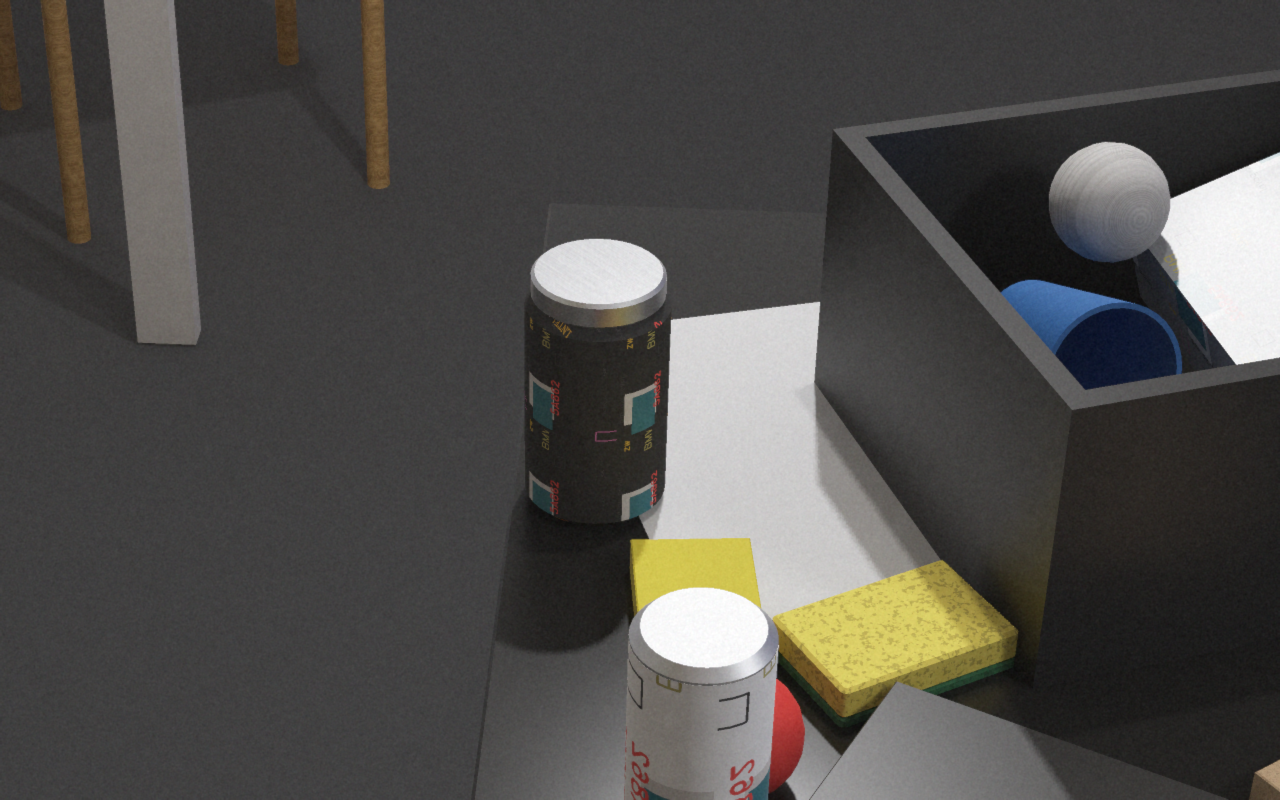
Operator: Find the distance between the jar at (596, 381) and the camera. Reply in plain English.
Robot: Somewhere near 1.33m.
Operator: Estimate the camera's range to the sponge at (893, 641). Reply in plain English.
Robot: Looks like 1.28m.
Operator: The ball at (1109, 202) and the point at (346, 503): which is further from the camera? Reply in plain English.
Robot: The point at (346, 503) sits farther back.
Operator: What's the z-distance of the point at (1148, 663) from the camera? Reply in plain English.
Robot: 1.30m.
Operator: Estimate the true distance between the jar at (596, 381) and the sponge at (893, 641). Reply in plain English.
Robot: I get 0.21m.
